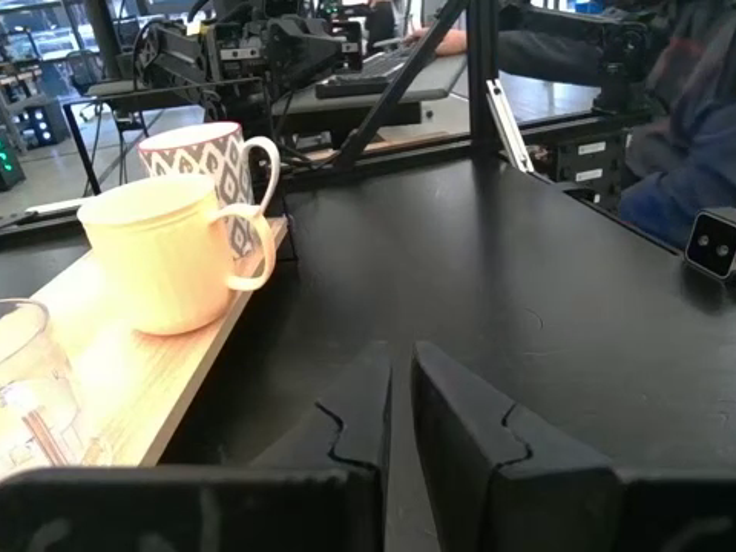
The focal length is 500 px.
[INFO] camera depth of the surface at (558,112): 863 millimetres
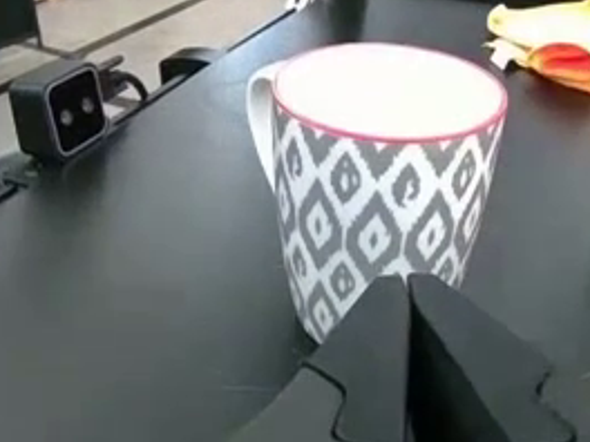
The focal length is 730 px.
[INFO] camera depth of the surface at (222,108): 487 millimetres
